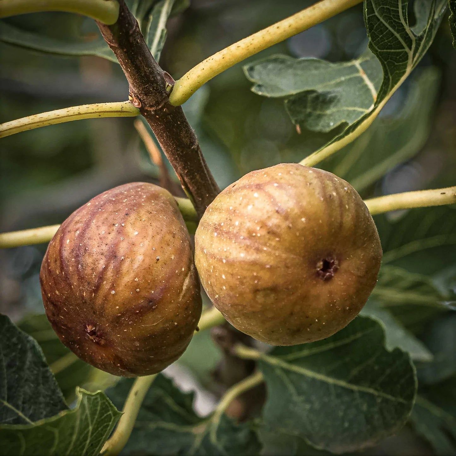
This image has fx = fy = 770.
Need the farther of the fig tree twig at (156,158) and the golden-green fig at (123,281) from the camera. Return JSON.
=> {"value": "fig tree twig"}
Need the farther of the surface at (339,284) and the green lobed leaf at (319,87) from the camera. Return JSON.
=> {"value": "green lobed leaf at (319,87)"}
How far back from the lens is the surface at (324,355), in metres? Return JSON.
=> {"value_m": 0.248}
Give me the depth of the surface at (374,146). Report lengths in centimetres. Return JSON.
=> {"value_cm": 32.8}
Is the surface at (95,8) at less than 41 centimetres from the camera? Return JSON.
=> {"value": true}
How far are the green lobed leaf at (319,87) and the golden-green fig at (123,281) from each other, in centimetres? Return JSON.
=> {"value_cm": 10.1}
